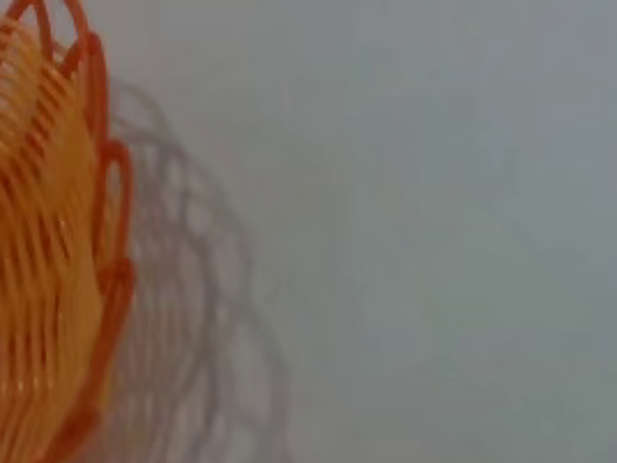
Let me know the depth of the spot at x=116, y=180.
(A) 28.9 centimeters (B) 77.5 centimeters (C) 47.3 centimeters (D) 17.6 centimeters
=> (A) 28.9 centimeters
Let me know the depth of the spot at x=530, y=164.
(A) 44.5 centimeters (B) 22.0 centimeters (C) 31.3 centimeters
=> (C) 31.3 centimeters
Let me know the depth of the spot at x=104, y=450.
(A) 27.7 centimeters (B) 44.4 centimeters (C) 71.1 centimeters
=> (A) 27.7 centimeters
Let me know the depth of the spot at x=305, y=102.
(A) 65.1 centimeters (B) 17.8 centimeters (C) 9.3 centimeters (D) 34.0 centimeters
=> (D) 34.0 centimeters
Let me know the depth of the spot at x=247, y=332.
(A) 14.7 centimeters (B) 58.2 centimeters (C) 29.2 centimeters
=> (C) 29.2 centimeters
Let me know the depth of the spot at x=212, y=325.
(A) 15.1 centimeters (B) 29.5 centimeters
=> (B) 29.5 centimeters
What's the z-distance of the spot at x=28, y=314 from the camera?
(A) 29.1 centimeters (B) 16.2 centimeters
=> (A) 29.1 centimeters
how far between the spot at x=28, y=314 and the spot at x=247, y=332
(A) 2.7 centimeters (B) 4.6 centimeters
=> (B) 4.6 centimeters
